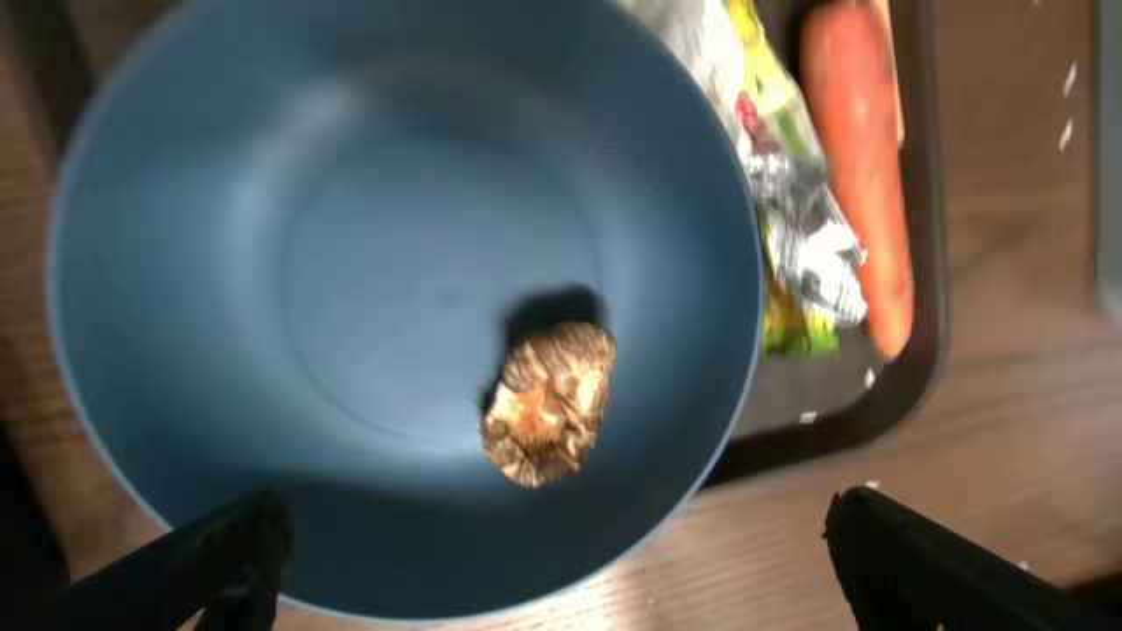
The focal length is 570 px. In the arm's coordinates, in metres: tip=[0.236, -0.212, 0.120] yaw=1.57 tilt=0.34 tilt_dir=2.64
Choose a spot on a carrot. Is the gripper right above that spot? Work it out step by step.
Carrot: pixel (847, 51)
Where the gripper would land: (512, 368)
Error right in the image ≈ 0.111 m
Error up in the image ≈ 0.107 m
Image right, in the arm's axes = (cos(yaw), sin(yaw)) = (cos(1.57), sin(1.57)) = (0.001, 1.000)
Image up, in the arm's axes = (-sin(yaw), cos(yaw)) = (-1.000, 0.001)
Move = error right * image right + error up * image up = 0.111 * (0.001, 1.000) + 0.107 * (-1.000, 0.001) = (-0.107, 0.111) m
Target = tip + move = (0.236, -0.212) + (-0.107, 0.111) = (0.129, -0.101) m
Length of the move = sqrt((-0.107)^2 + 0.111^2) = 0.154 m
Lined up (within 0.02 m)? 0.154 >= 0.02, so no
